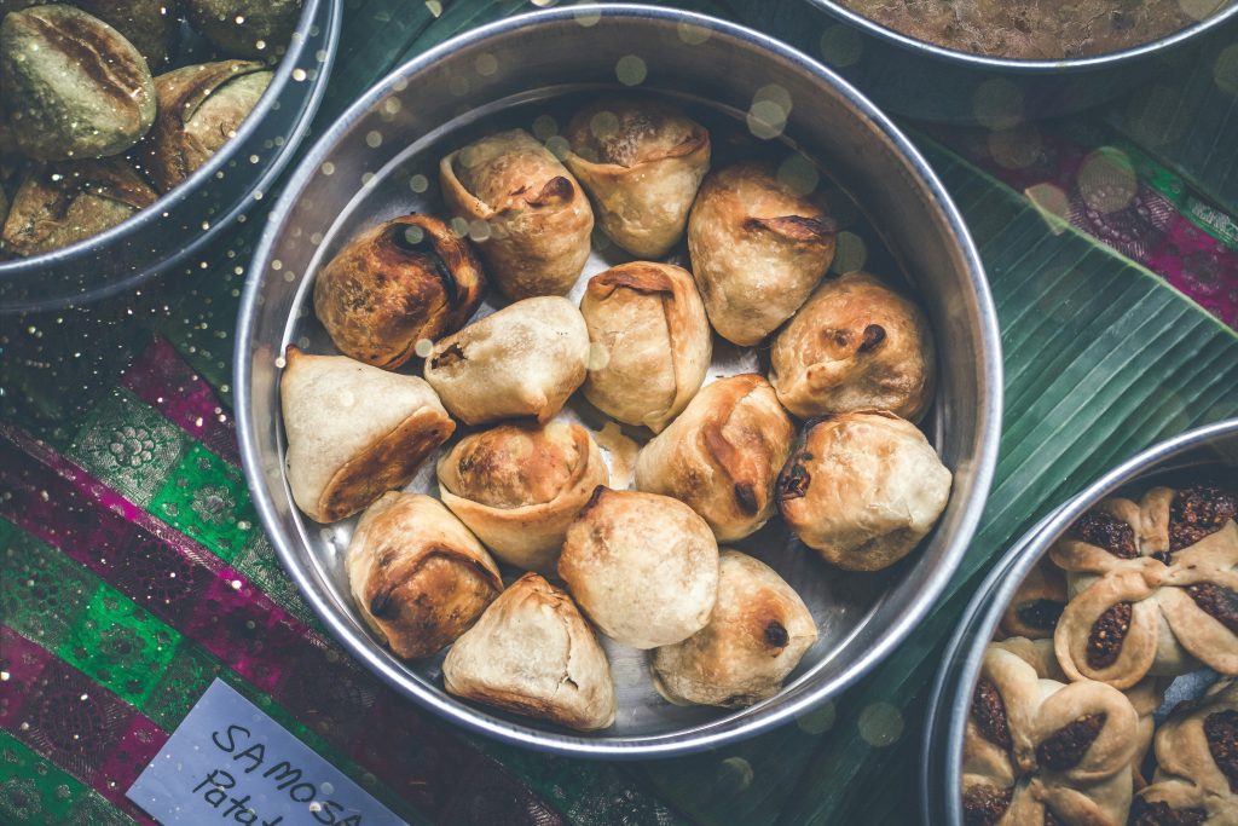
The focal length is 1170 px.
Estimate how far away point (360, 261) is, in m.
0.443
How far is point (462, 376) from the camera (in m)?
0.451
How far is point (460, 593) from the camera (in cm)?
43.9
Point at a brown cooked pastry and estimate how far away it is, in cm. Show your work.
Location: (756, 250)
Edges: (756, 163), (756, 344)
Apparent span = 344 - 163 = 181 px
Real span ~ 7.0 cm
Depth = focal length * real span / apparent span = 1170 * 7.0 / 181 = 45.2 cm
